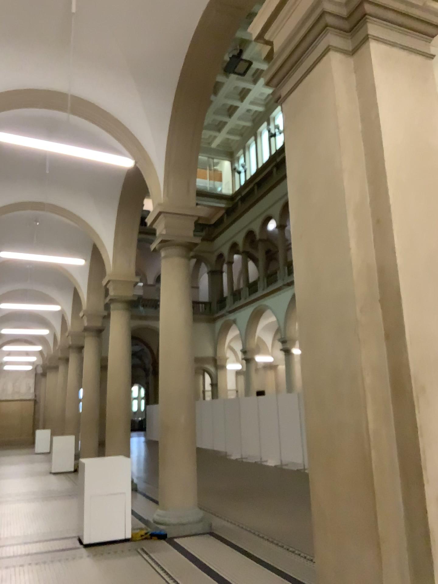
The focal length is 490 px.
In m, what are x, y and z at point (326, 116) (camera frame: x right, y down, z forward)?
(0.71, -1.16, 3.26)

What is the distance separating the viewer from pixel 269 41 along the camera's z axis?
395 cm

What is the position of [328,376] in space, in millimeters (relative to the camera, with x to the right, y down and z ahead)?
(680, 538, 3070)

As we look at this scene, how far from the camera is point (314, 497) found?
3.04 metres

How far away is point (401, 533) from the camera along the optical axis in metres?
2.57

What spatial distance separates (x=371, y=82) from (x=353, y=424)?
215cm

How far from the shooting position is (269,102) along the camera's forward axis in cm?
399

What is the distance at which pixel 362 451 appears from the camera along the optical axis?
273 cm

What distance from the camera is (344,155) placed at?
314 centimetres

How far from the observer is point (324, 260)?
10.4ft

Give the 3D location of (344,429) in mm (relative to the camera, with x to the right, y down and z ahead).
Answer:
(739, 822, 2912)

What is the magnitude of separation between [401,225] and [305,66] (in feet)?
4.76

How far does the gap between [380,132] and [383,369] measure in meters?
1.48

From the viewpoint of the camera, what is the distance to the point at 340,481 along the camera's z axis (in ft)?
9.51

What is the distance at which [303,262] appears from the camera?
11.1ft

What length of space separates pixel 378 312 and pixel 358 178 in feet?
2.90
